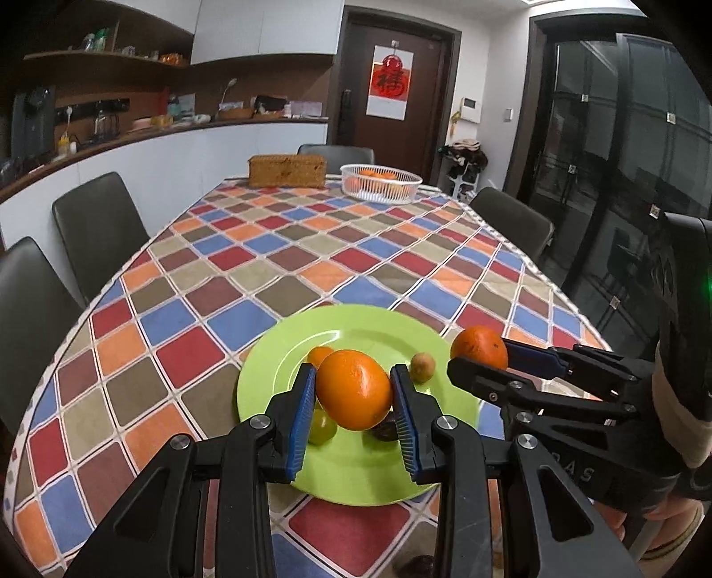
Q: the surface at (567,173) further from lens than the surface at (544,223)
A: Yes
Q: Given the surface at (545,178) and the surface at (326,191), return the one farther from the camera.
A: The surface at (545,178)
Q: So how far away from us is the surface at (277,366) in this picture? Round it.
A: Approximately 24 cm
